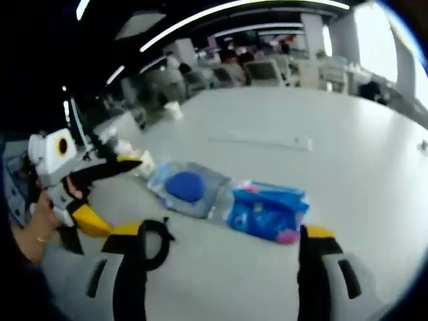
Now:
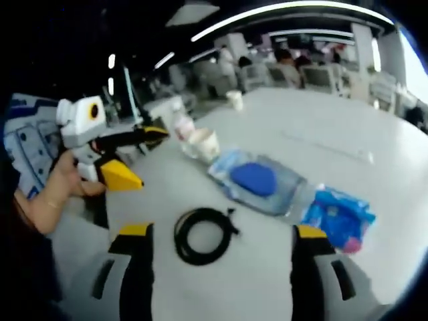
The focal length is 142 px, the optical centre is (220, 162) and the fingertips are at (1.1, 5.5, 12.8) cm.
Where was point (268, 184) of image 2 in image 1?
[195, 190]
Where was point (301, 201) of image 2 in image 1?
[226, 201]
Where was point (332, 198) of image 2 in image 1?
[251, 195]
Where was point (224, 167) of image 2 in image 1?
[160, 180]
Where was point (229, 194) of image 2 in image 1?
[165, 204]
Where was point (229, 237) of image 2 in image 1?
[167, 244]
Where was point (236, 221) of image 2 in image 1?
[171, 228]
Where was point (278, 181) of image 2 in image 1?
[204, 186]
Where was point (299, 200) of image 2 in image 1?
[223, 201]
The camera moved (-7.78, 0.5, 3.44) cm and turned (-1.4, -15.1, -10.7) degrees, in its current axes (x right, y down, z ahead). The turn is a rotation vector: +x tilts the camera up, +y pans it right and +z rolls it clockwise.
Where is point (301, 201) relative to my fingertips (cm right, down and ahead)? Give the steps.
Match in image 1: (226, 201)
Lens distortion: too large to triangulate
Depth by eye ≈ 20.0 cm
Right of the camera ≈ 13.5 cm
Down from the camera ≈ 6.4 cm
Offset = (right, down, depth) - fingertips = (13.5, 6.4, 20.0) - (1.1, 5.5, 12.8) = (12.4, 0.9, 7.2) cm
Between the fingers? no
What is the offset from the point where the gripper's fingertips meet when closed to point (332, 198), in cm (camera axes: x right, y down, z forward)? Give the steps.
Match in image 1: (251, 195)
Lens distortion: too large to triangulate
Depth by eye ≈ 16.5 cm
Right of the camera ≈ 17.4 cm
Down from the camera ≈ 5.6 cm
Offset = (right, down, depth) - fingertips = (17.4, 5.6, 16.5) - (1.1, 5.5, 12.8) = (16.3, 0.1, 3.7) cm
Between the fingers? no
